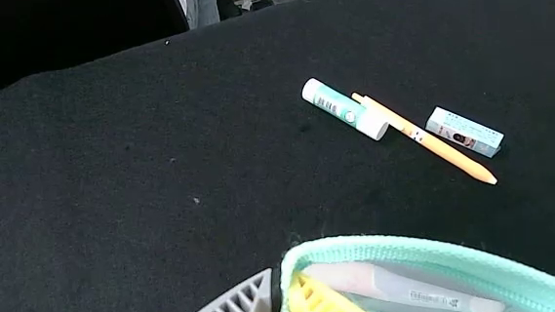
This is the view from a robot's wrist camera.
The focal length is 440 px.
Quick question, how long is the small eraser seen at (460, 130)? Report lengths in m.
0.051 meters.
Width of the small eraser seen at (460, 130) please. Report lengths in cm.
1.8 centimeters.
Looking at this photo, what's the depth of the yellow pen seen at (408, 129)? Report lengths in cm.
32.1 centimeters.
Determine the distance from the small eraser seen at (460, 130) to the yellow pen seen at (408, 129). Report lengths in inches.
1.4 inches.
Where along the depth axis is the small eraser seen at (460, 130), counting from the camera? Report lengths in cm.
31.7 centimeters.
